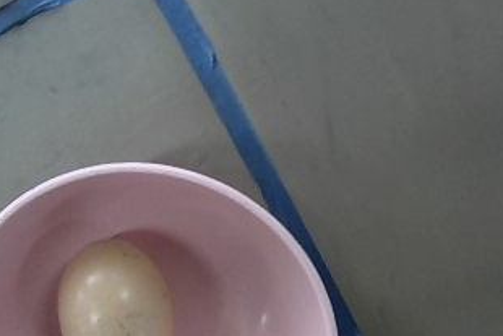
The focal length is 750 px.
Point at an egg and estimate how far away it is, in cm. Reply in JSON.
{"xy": [114, 294], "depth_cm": 27.8}
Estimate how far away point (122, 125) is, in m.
0.297
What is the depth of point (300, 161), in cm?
29.6
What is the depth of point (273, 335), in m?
0.286
